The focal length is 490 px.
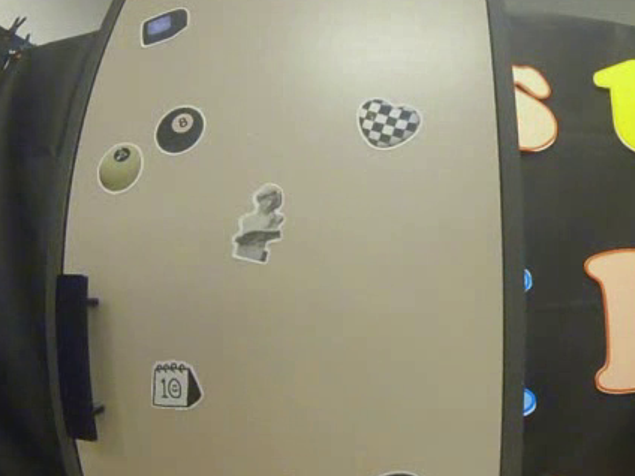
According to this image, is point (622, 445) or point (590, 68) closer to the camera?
point (622, 445)

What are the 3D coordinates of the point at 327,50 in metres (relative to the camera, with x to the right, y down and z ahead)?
(0.001, -0.177, 0.373)

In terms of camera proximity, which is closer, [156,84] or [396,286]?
[396,286]

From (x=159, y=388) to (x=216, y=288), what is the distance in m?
0.103

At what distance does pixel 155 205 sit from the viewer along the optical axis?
376 mm

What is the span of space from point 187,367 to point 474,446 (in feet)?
0.736

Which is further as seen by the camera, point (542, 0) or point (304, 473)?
point (542, 0)

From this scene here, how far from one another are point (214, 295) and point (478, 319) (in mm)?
193

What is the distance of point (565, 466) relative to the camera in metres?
0.825

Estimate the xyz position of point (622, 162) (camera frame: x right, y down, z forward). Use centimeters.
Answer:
(67.2, -21.5, 91.4)

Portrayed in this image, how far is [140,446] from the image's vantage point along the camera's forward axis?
34.5cm

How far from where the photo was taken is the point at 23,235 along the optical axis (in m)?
0.879

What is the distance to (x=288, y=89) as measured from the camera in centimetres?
37.2

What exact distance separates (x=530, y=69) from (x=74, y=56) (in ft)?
3.660

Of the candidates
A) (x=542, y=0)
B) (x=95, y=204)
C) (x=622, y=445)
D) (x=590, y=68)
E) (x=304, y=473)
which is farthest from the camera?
(x=542, y=0)

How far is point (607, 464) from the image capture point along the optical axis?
0.800 m

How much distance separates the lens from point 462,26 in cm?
35.3

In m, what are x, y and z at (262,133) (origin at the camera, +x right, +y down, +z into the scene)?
(-0.045, -0.092, 0.369)

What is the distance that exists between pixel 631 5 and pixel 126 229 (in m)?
1.562

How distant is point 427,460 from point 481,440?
0.043m

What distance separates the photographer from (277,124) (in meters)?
0.368

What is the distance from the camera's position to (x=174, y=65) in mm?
401

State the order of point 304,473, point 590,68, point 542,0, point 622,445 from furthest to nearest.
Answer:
point 542,0, point 590,68, point 622,445, point 304,473
